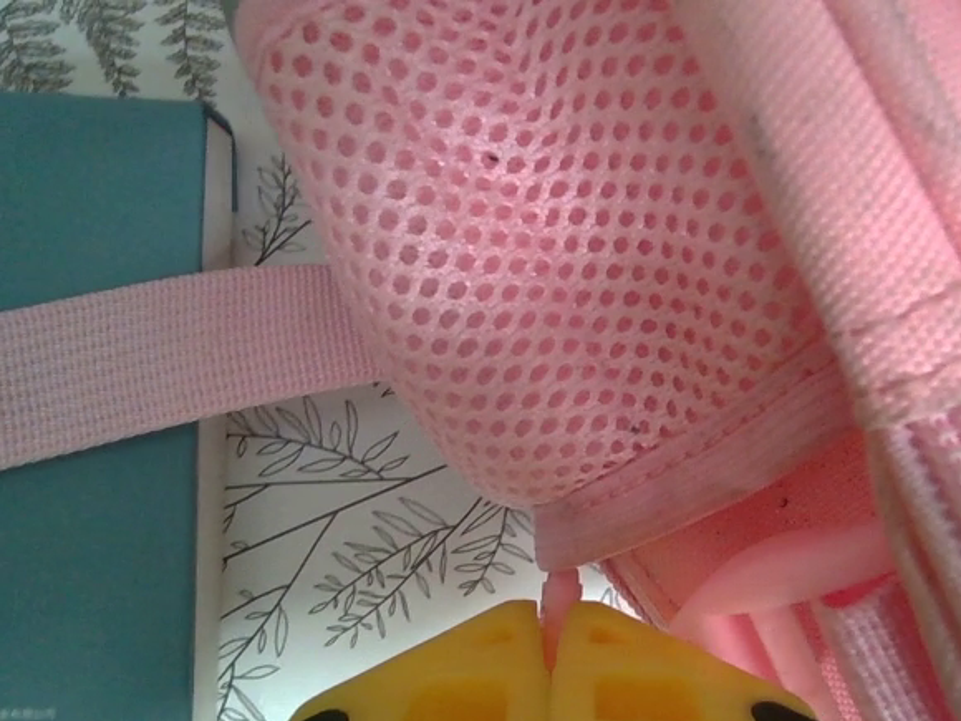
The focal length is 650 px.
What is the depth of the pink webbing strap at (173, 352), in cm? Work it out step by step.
True size ≈ 2.3 cm
Edges: (157, 282), (190, 421)
Size in the image = sqrt((190 - 157)^2 + (421 - 282)^2) = 143 px
Distance = focal length * true size / size in the image = 650 * 2.3 / 143 = 10.5 cm
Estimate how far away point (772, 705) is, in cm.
6.3
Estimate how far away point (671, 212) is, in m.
0.069
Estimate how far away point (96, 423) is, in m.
0.102
